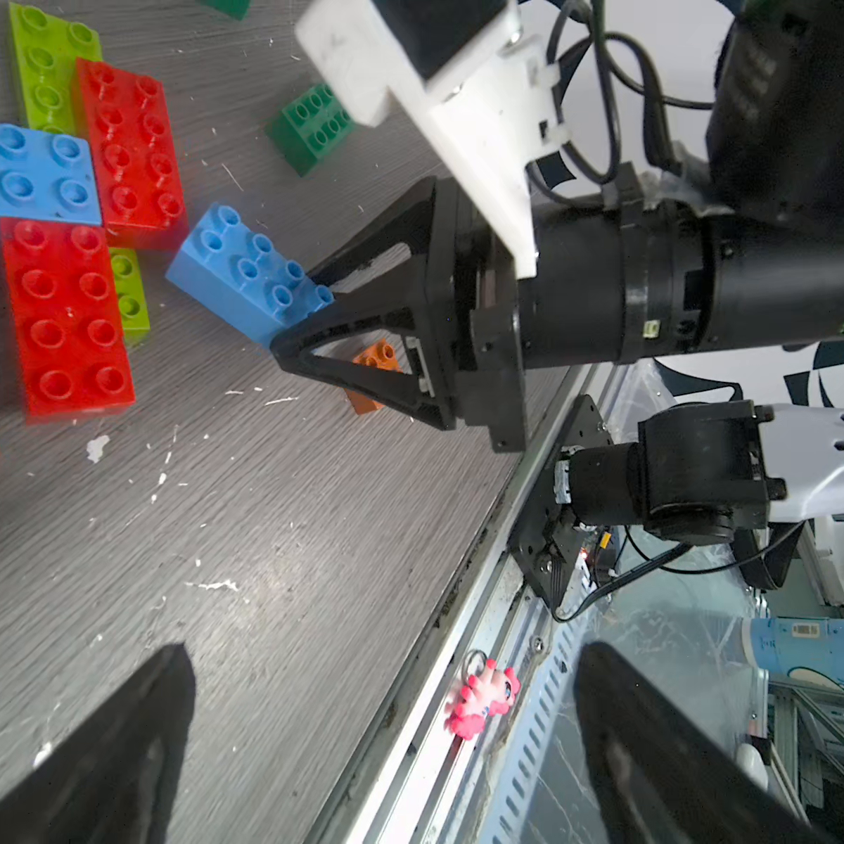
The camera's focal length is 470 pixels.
Compared with the dark green studded brick at (309, 127), does the red lego brick at (56, 256) need the focus ring turned more toward infinity?
(a) yes (b) no

(b)

If this image were rotated 180 degrees, on which side of the red lego brick at (56, 256) would the dark green studded brick at (309, 127) be, right or left?
(a) right (b) left

(b)

If I drag the dark green studded brick at (309, 127) straight toward the lime brick at (51, 39), which way does it move in the image, right or left?
(a) left (b) right

(a)

Calling sorted(objects, key=lambda o: o.y) on pixel coordinates with y pointing down, which is last, the red lego brick at (56, 256) or the lime brick at (51, 39)?
(a) the lime brick (b) the red lego brick

(b)

